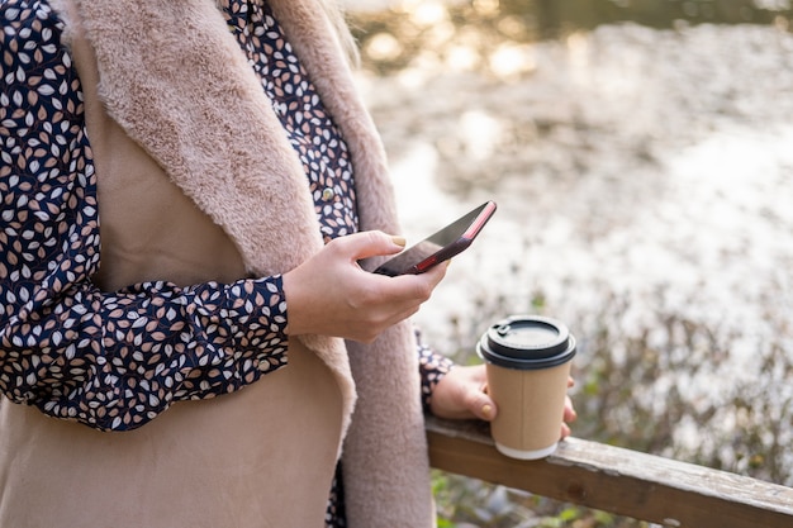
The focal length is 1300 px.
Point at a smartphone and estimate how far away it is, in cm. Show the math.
Position in the image: (440, 243)
Endpoints: (375, 272), (494, 210)
Apparent size = √((494 − 375)² + (272 − 210)²) = 134 px
True size ≈ 11.7 cm
Depth = focal length × true size / apparent size = 1300 × 11.7 / 134 = 113.5 cm
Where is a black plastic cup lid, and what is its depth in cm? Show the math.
Position in the image: (527, 343)
Endpoints: (476, 345), (574, 342)
Apparent size = √((574 − 476)² + (345 − 342)²) = 98 px
True size ≈ 9.2 cm
Depth = focal length × true size / apparent size = 1300 × 9.2 / 98 = 122.0 cm
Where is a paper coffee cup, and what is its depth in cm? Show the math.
Position in the image: (527, 383)
Endpoints: (527, 315), (527, 458)
Apparent size = 458 − 315 = 143 px
True size ≈ 13.6 cm
Depth = focal length × true size / apparent size = 1300 × 13.6 / 143 = 123.6 cm
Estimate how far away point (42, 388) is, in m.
1.098
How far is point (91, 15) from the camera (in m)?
1.062
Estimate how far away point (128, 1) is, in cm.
108.3
